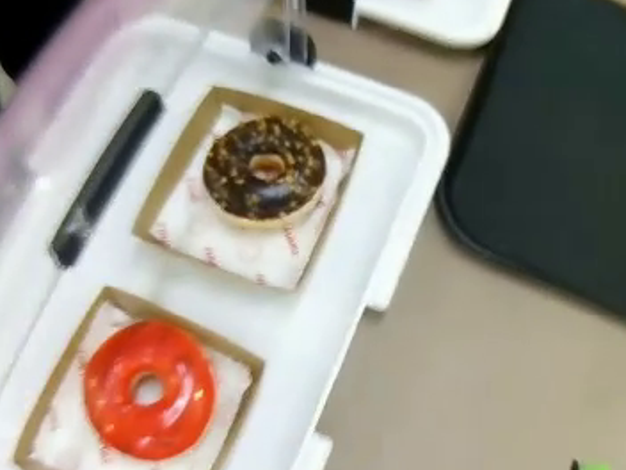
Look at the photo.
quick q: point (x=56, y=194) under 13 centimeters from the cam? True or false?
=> False
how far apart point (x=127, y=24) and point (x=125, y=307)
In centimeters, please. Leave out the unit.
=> 19.5
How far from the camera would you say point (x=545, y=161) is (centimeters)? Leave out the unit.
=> 52.6
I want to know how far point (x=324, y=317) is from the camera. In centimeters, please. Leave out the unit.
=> 46.1
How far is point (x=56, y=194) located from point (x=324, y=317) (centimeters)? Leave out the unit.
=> 22.4
